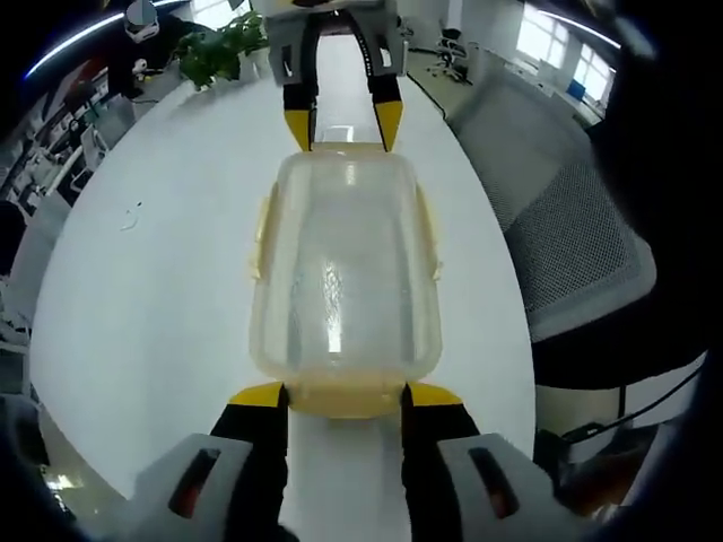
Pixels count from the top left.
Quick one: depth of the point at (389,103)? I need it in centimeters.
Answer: 14.5 centimeters.
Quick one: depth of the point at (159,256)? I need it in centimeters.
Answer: 24.4 centimeters.
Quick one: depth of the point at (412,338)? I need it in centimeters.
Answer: 16.4 centimeters.
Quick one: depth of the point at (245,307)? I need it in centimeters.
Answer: 21.5 centimeters.
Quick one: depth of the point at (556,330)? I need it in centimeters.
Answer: 18.4 centimeters.
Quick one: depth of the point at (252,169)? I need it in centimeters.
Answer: 30.9 centimeters.
